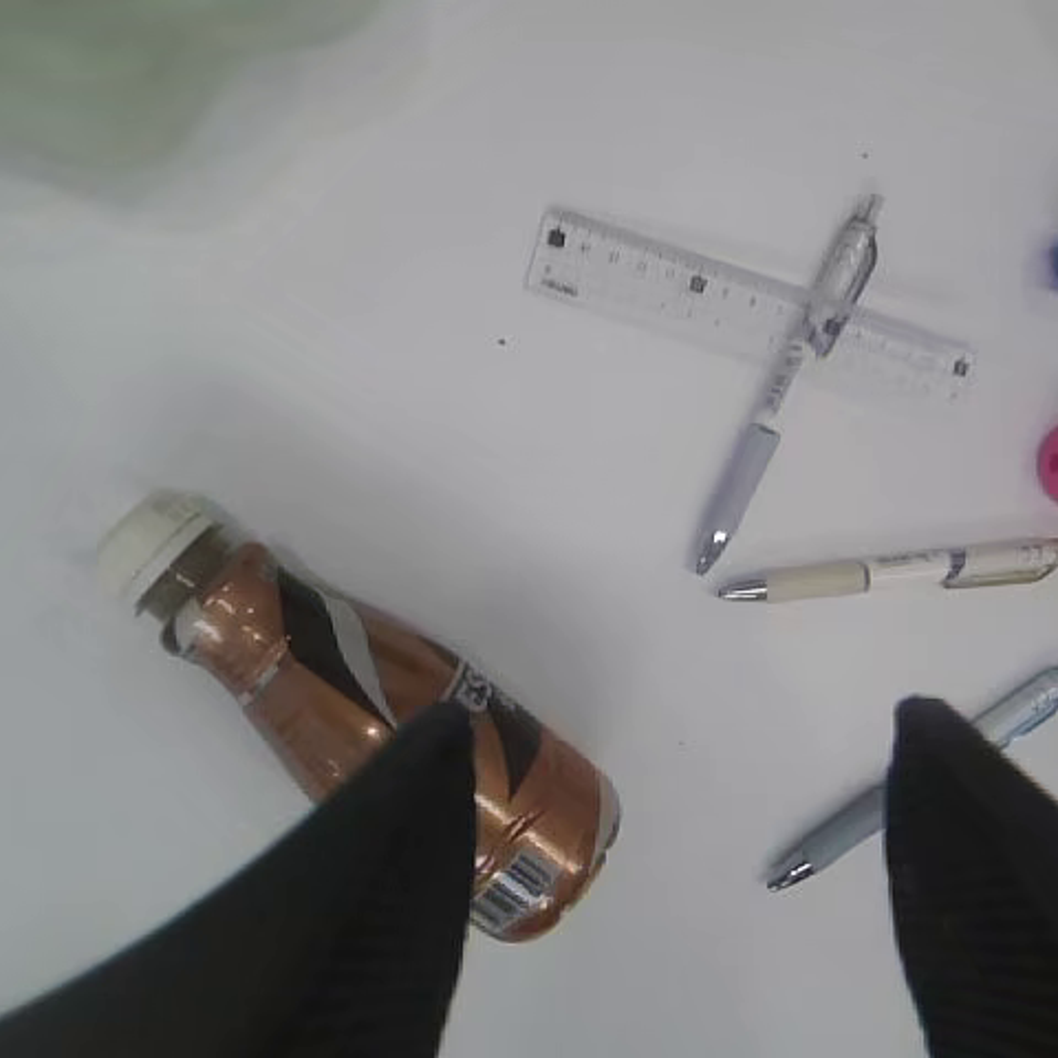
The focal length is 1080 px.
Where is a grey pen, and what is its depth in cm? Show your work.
Position in the image: (840, 285)
Edge pixels: (697, 570), (881, 201)
Apparent size = √((881 − 697)² + (570 − 201)²) = 412 px
True size ≈ 14.9 cm
Depth = focal length × true size / apparent size = 1080 × 14.9 / 412 = 39.1 cm
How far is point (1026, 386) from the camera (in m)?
0.414
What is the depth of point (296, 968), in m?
0.070
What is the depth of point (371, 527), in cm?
34.6
